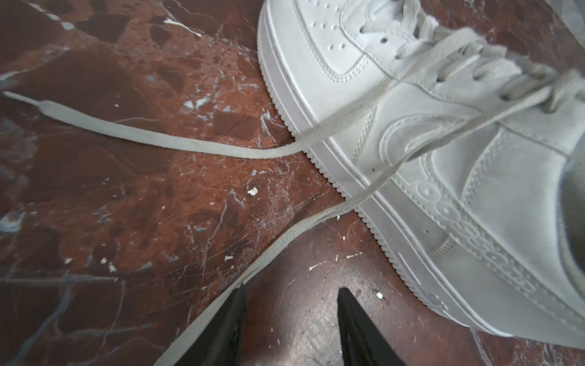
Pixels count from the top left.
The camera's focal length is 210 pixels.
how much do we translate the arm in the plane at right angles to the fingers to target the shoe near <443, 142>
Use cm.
Right: 7.2 cm, up: 6.0 cm.
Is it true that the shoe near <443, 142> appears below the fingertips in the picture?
No.
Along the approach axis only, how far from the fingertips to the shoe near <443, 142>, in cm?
3.1 cm.
